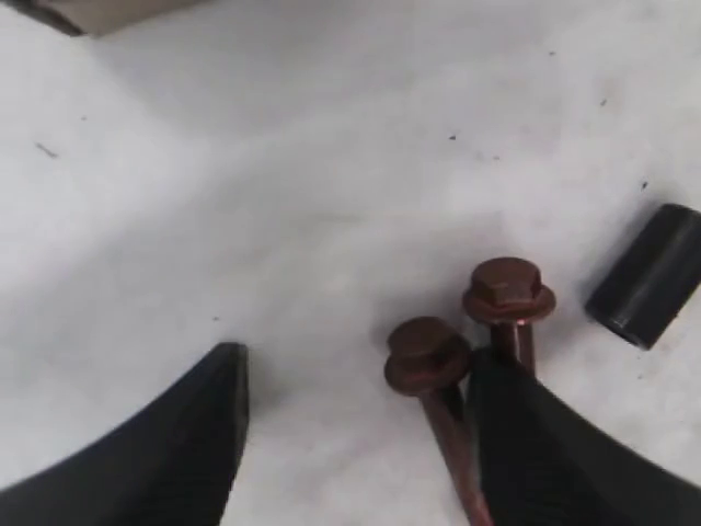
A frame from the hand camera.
From where the picture was taken, the surface at column 56, row 302 is about 0.115 metres away.
The z-distance from the camera to the surface at column 268, row 255 is 0.124 metres.
The direct distance between the surface at column 254, row 144 and the surface at column 323, row 317 works out to 0.044 metres.
The 3D distance between the surface at column 542, row 127 and the surface at column 268, row 255 comes to 0.074 metres.
